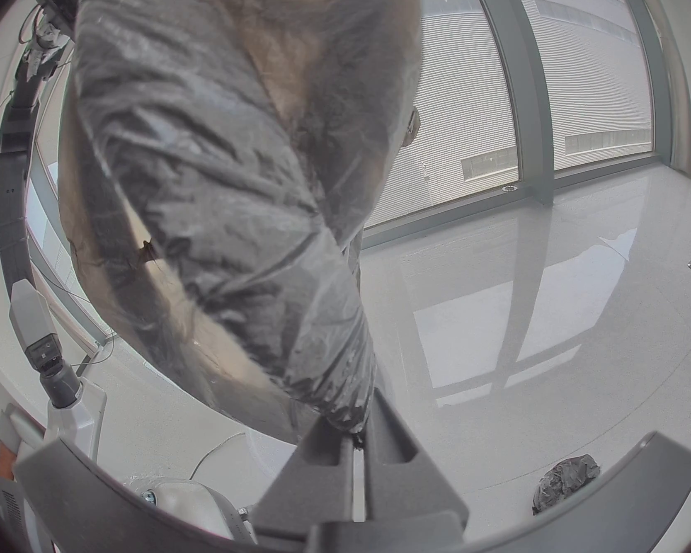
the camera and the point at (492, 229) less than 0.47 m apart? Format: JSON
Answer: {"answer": false}
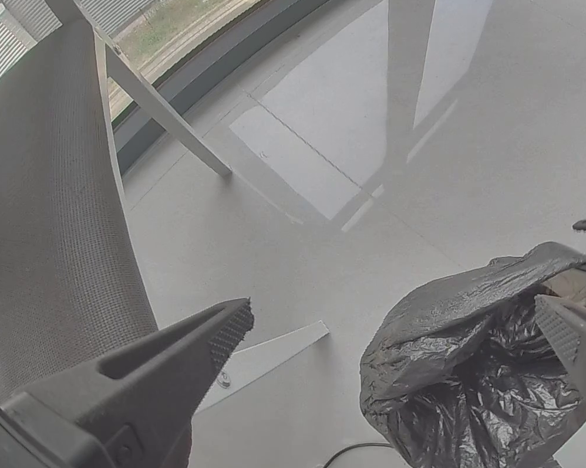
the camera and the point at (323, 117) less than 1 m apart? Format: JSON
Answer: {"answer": true}
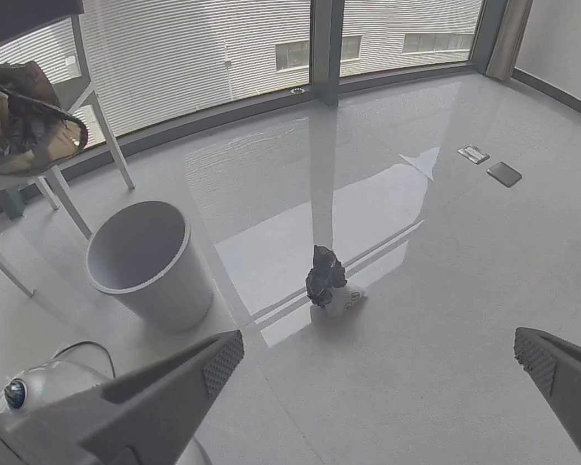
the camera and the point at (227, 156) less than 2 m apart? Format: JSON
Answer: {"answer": true}
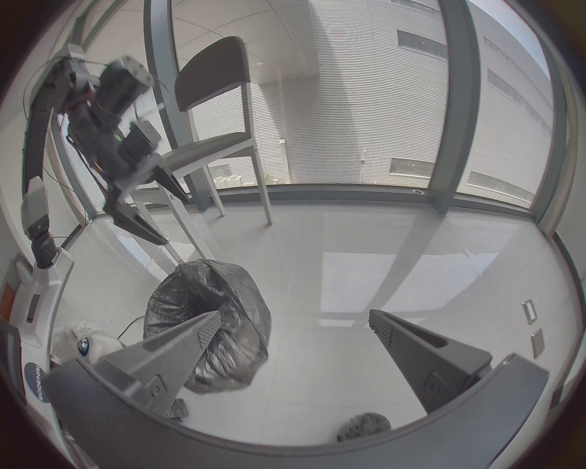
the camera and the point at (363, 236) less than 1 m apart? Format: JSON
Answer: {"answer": true}
